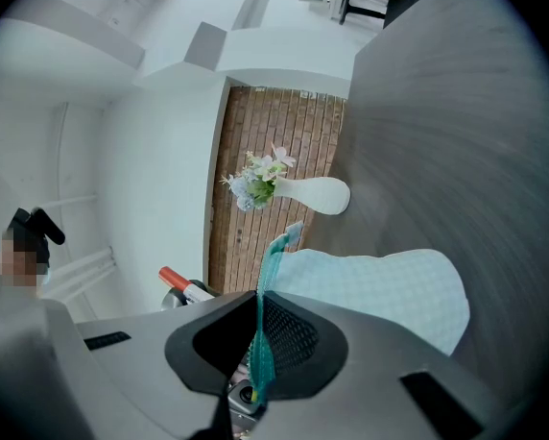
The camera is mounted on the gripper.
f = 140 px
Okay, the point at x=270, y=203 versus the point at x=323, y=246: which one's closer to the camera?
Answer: The point at x=323, y=246.
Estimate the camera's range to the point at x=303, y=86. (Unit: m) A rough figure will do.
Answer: 0.76 m.
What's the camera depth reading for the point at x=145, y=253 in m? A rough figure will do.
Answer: 1.05 m.
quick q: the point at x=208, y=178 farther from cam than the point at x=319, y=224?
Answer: Yes.
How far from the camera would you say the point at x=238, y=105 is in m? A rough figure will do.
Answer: 0.85 m.
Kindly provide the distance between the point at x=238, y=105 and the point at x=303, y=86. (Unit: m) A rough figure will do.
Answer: 0.46 m.
